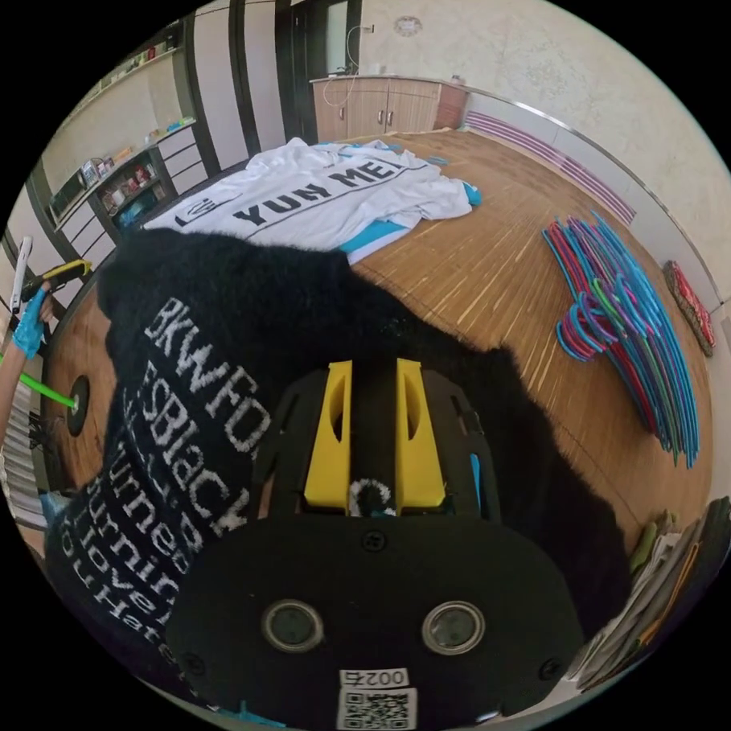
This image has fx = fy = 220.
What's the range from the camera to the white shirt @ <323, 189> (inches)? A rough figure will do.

17 in, roughly.

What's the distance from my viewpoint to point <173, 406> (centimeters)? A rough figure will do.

It's about 18 cm away.

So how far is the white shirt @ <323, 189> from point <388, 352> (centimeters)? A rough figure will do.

Around 45 cm.

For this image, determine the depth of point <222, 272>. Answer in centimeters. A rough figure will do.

Approximately 23 cm.

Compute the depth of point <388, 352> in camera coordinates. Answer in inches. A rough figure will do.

I'd estimate 9 in.

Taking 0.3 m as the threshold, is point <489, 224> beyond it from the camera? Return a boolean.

true

